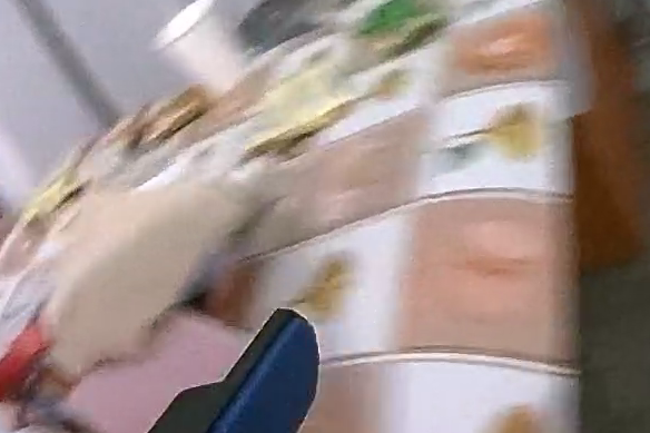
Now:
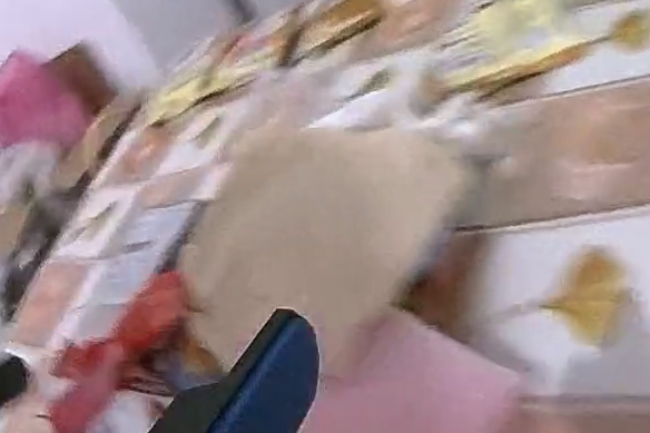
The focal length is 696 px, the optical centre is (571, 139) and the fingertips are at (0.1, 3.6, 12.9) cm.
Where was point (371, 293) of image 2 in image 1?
[158, 303]
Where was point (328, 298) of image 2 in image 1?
[131, 311]
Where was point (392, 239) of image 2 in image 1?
[176, 262]
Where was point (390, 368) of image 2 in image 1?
[168, 356]
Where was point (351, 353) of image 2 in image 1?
[138, 347]
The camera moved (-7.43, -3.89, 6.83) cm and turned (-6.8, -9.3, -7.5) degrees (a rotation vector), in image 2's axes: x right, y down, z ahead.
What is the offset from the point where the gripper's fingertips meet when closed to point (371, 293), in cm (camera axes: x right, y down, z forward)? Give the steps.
Match in image 1: (158, 303)
Lens distortion: too large to triangulate
Depth by eye ≈ 24.7 cm
Right of the camera ≈ -7.4 cm
Down from the camera ≈ 5.7 cm
Offset = (right, down, depth) - fingertips = (-7.4, 5.7, 24.7) - (0.1, 3.6, 12.9) = (-7.5, 2.1, 11.8) cm
Between the fingers? no
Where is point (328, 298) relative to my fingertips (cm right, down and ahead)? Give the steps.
Match in image 1: (131, 311)
Lens distortion: too large to triangulate
Depth by eye ≈ 24.7 cm
Right of the camera ≈ -9.2 cm
Down from the camera ≈ 6.0 cm
Offset = (right, down, depth) - fingertips = (-9.2, 6.0, 24.7) - (0.1, 3.6, 12.9) = (-9.3, 2.4, 11.8) cm
Between the fingers? no
